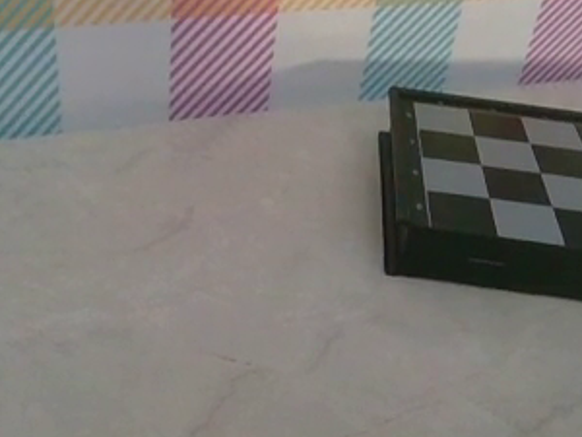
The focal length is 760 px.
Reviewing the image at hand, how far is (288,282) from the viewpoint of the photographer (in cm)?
46.6

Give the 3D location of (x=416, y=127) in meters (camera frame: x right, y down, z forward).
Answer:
(0.089, -0.065, 0.560)

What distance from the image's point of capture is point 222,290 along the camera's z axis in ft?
1.49

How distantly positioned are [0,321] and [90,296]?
5.2 centimetres

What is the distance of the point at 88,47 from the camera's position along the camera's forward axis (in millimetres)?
560

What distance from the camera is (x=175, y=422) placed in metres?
0.37

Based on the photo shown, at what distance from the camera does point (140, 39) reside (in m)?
0.57

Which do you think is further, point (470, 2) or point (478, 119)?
point (470, 2)

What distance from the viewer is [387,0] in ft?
2.13

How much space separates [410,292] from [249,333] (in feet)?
0.36

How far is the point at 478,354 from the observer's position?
438 mm

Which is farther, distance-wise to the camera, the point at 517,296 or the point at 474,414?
the point at 517,296

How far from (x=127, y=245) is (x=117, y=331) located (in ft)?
0.25

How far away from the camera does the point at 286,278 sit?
0.47 metres

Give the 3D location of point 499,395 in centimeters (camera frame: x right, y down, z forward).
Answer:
(11.1, 9.5, 41.5)

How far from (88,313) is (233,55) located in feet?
0.91

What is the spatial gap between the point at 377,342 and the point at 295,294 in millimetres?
57

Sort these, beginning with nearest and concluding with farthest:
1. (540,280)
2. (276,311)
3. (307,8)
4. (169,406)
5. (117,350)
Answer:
(169,406)
(117,350)
(276,311)
(540,280)
(307,8)

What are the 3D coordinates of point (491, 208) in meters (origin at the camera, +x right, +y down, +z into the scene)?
(0.124, -0.006, 0.487)

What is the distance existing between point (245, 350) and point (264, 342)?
0.01 m

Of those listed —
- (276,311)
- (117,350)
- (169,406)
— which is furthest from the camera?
(276,311)

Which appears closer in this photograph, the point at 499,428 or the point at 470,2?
the point at 499,428

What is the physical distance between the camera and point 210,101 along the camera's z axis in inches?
24.84
